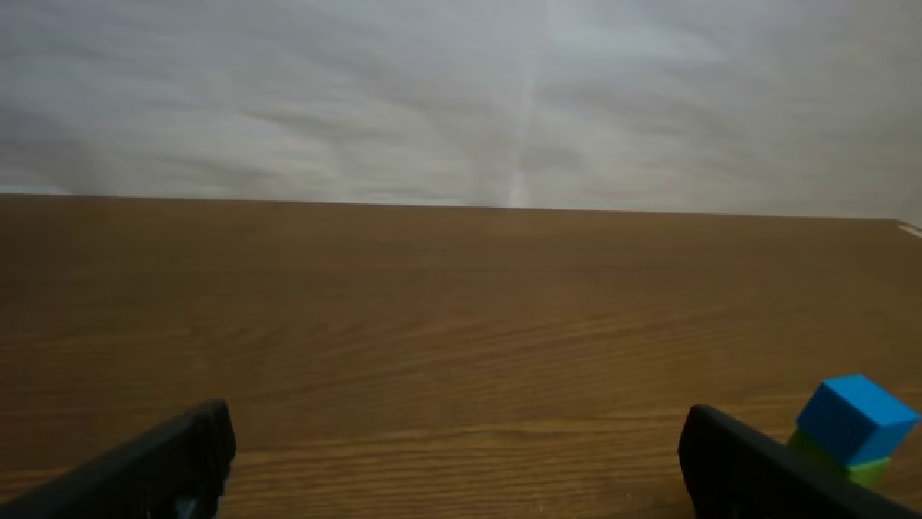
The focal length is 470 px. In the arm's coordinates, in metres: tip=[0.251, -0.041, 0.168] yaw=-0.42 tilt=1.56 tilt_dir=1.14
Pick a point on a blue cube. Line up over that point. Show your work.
Blue cube: pixel (857, 420)
Spot straight below the gripper: below the image
Offset right in the image ~ 0.174 m
Offset up in the image ~ 0.083 m
Image right, in the arm's axes = (cos(yaw), sin(yaw)) = (cos(-0.42), sin(-0.42)) = (0.913, -0.408)
Image up, in the arm's axes = (-sin(yaw), cos(yaw)) = (0.408, 0.913)
Move = offset right * image right + offset up * image up = 0.174 * (0.913, -0.408) + 0.083 * (0.408, 0.913) = (0.193, 0.005) m
Goal = tip + move = (0.251, -0.041) + (0.193, 0.005) = (0.444, -0.036) m
Distance to move = sqrt(0.193**2 + 0.005**2) = 0.193 m
Lined up to begin with (within 0.02 m)? 0.193 >= 0.02, so no
